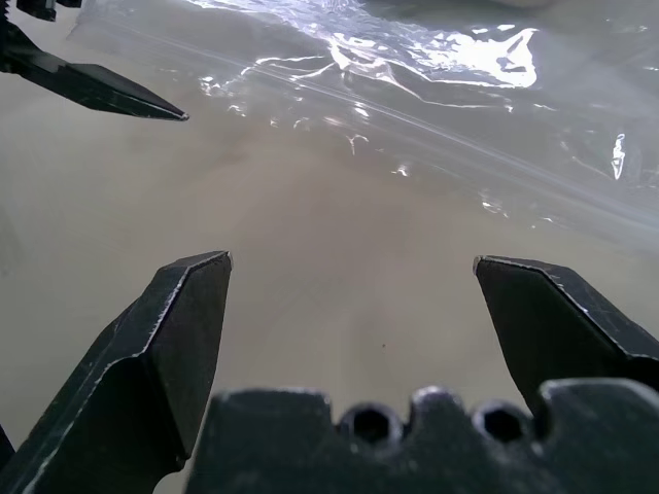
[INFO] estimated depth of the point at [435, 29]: 7 in
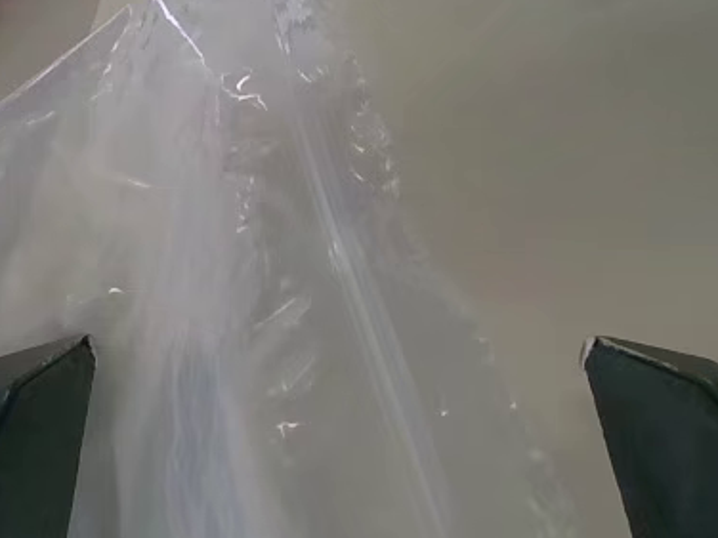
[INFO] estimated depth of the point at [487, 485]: 4 in
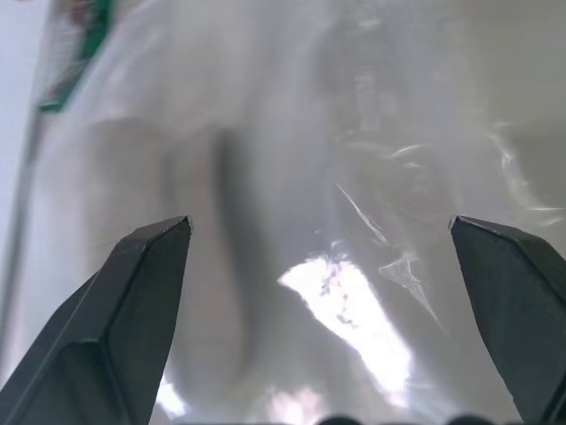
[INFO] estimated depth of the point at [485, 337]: 3 in
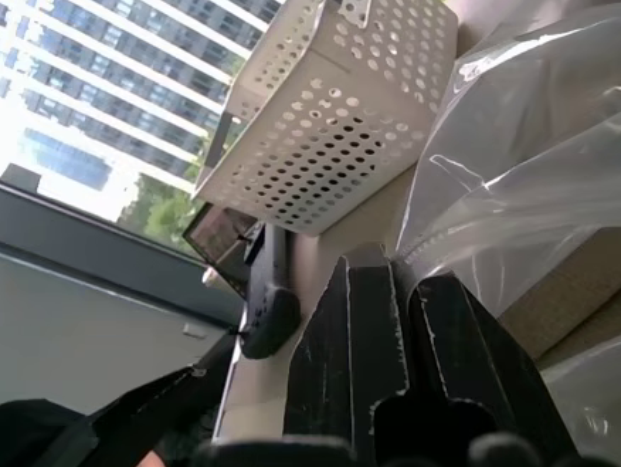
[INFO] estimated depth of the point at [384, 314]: 3 in
